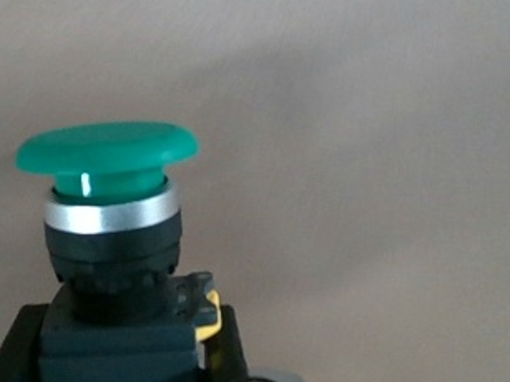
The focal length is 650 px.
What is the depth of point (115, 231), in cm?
12.8
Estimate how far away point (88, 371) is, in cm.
12.7
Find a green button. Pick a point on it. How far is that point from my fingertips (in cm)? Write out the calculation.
Where the fingertips would meet: at (126, 337), depth: about 16.4 cm
Green button: at (103, 163), depth: about 12.7 cm
Forward = object depth - fingertip depth = 12.7 - 16.4 = -3.7 cm
Right of the fingertips: about -0.2 cm
Down from the fingertips: about -4.8 cm
Straight-line distance = sqrt(forward^2 + right^2 + down^2) = sqrt((-3.7)^2 + (-0.2)^2 + (-4.8)^2) = 6.1 cm
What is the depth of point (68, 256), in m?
0.132
